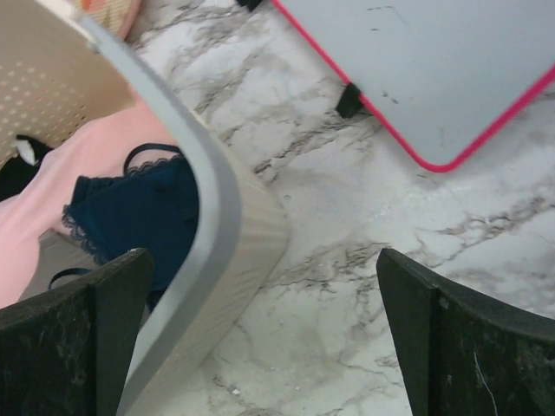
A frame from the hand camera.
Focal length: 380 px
<question>Estimate the distance between the camera and pixel x=523, y=293. No need to be exact.</question>
<answer>29 cm</answer>
<question>Does pixel x=251, y=381 fall at a range of less than 54 cm from the camera? True or false?</question>
<answer>True</answer>
<question>In this picture, how far from the camera is pixel x=409, y=184? No need to be exact.</question>
<answer>32 cm</answer>
